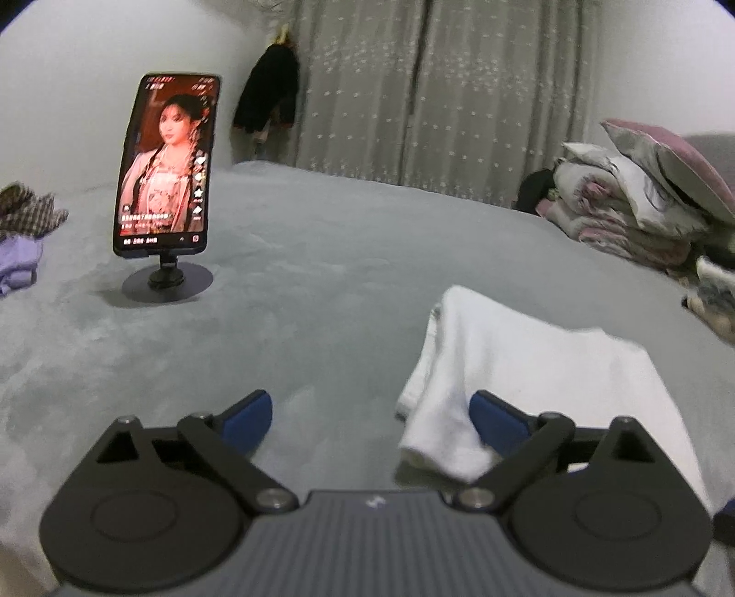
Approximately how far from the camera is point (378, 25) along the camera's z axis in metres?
1.886

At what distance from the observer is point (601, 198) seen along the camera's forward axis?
35.81 inches

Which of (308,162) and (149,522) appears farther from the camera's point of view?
(308,162)

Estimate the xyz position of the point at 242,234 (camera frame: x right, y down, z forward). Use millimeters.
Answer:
(-170, -101, 397)

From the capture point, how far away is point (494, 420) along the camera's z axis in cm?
12.0

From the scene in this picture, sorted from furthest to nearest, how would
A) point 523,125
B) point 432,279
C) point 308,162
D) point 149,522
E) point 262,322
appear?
point 308,162 → point 523,125 → point 432,279 → point 262,322 → point 149,522

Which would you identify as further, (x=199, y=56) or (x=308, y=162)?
(x=308, y=162)

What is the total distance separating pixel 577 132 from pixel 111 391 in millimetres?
2874

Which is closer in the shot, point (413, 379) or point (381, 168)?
point (413, 379)

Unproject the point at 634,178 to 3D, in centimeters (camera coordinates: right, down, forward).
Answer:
(85.3, -45.1, 82.3)

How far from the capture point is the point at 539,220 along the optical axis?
127.7 centimetres

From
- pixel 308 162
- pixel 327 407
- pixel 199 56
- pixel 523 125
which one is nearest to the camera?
pixel 327 407

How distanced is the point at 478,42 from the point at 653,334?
2.603 metres

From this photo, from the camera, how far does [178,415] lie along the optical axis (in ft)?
0.424

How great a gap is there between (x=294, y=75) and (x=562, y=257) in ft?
8.053

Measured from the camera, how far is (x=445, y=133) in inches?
86.69

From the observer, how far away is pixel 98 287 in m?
0.218

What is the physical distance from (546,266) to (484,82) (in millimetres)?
2263

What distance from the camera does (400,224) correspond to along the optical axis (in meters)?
0.585

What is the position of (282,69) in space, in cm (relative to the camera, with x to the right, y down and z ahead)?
(-70.7, -183.1, 198.3)

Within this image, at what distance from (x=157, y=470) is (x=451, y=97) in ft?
8.719

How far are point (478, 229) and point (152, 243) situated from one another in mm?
630

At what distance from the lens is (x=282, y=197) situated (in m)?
0.687
